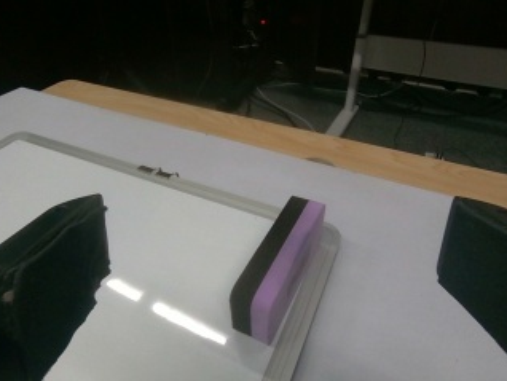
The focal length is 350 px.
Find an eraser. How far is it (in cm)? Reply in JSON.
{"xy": [267, 284], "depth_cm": 22.0}
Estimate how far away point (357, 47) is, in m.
1.56
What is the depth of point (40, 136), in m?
0.49
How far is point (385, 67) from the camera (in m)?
1.61
